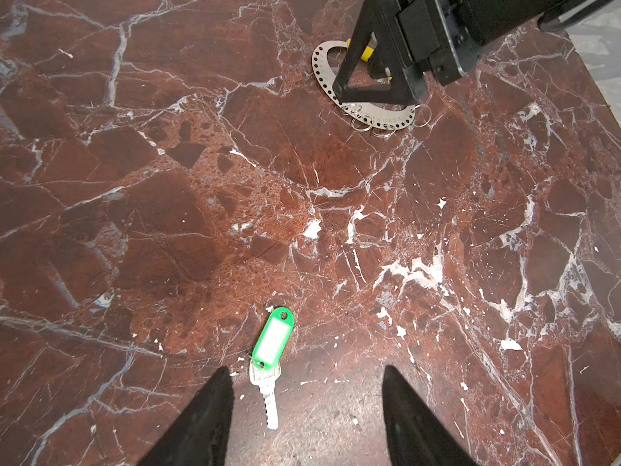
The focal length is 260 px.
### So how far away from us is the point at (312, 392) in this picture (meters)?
0.219 meters.

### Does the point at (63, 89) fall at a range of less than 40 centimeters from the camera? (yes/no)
Yes.

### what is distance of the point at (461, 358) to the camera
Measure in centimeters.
26.3 centimeters.

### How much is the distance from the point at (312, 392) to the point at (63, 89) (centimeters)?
31.6 centimeters.

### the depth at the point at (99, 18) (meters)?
0.237 meters.

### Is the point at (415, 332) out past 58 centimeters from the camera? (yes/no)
No.

